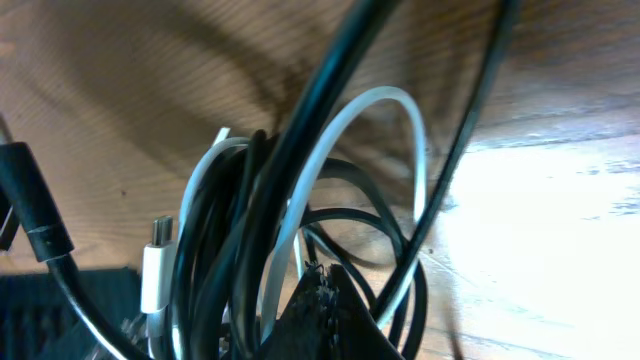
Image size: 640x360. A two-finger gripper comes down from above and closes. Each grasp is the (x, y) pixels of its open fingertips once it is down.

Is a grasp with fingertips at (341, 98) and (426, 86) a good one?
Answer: No

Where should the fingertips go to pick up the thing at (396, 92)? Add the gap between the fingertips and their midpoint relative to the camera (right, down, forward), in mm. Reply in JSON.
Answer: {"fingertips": [[370, 151], [397, 21]], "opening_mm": 49, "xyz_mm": [25, -32, 122]}

